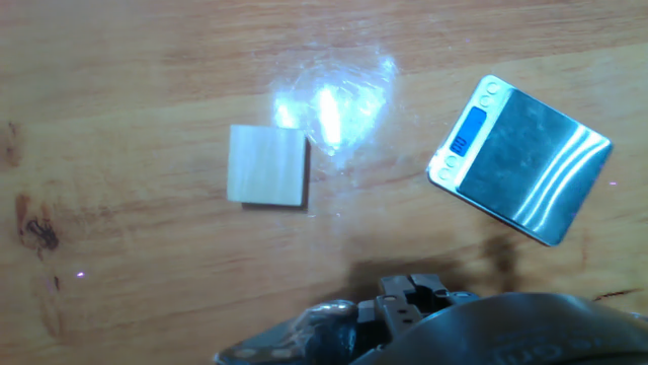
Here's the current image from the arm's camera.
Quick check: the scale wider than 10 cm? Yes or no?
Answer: yes
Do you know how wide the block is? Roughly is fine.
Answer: about 6 cm
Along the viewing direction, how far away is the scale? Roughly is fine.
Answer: about 40 cm
